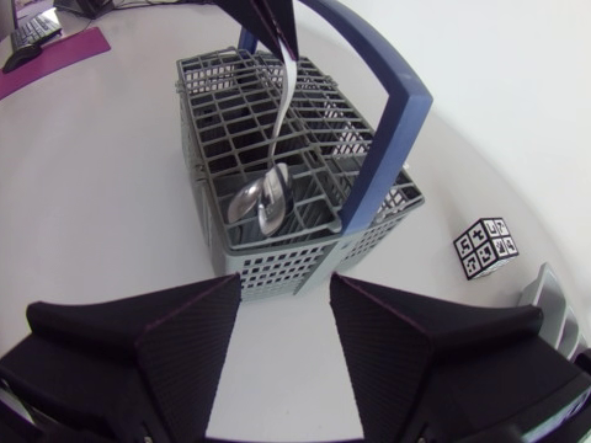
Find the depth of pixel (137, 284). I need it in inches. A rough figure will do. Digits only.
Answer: 9
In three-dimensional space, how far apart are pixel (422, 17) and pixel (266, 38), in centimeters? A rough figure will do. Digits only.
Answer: 60
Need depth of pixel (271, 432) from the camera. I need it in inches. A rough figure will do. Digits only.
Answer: 7
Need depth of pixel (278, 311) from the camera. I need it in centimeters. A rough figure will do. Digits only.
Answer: 24
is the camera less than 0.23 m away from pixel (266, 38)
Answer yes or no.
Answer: Yes
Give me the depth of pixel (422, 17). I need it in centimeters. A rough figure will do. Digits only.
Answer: 47
